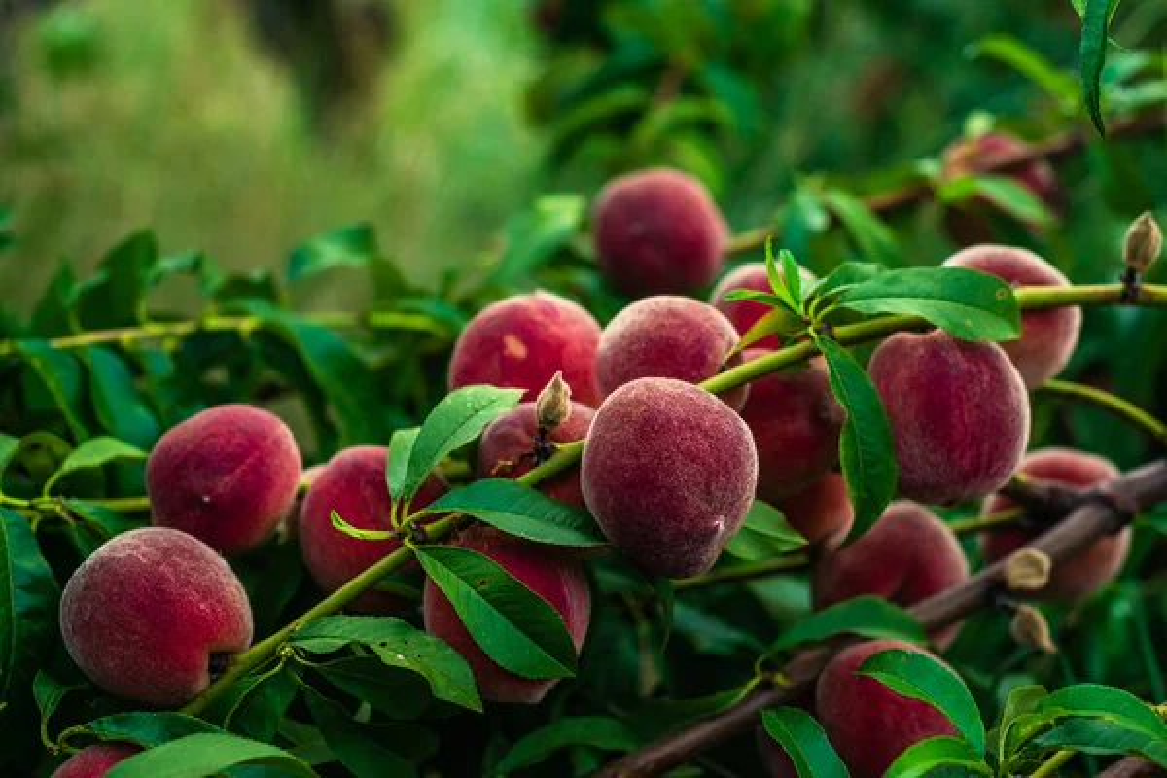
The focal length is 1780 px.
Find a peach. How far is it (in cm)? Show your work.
Position in the image: (154, 617)
Endpoints: (61, 621), (249, 611)
Size in pixels = sqrt((249 - 61)^2 + (621 - 611)^2) = 188 px
True size ≈ 6.3 cm
Distance = focal length * true size / size in pixels = 1780 * 6.3 / 188 = 59.6 cm
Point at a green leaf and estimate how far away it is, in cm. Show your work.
Position in the image: (860, 438)
Endpoints: (839, 345), (874, 522)
Size in pixels = sqrt((874 - 839)^2 + (522 - 345)^2) = 180 px
True size ≈ 6.2 cm
Distance = focal length * true size / size in pixels = 1780 * 6.2 / 180 = 61.3 cm
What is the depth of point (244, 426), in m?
0.659
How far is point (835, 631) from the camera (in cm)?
66.2
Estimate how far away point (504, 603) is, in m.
0.588
